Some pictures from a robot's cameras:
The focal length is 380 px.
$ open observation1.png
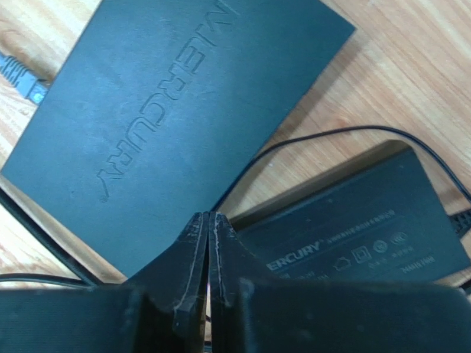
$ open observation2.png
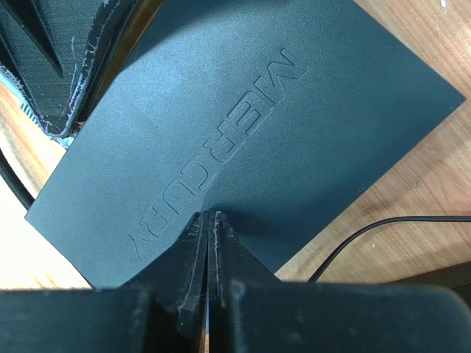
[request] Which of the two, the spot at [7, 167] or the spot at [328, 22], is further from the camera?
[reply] The spot at [7, 167].
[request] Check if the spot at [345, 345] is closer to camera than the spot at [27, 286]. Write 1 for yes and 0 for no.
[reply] 1
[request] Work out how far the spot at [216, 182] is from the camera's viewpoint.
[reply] About 148mm.
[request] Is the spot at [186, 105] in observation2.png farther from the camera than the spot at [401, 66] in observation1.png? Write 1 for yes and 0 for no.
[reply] 0
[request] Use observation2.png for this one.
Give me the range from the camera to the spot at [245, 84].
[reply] About 137mm.
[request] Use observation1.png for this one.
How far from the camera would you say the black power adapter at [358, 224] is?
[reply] About 163mm.
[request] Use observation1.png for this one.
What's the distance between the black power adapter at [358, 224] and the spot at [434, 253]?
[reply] About 32mm.
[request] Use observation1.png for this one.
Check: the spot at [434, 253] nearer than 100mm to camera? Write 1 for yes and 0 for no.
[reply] 0
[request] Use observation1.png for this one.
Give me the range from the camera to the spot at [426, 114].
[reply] About 188mm.
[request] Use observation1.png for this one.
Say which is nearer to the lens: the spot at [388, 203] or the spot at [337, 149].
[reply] The spot at [388, 203].
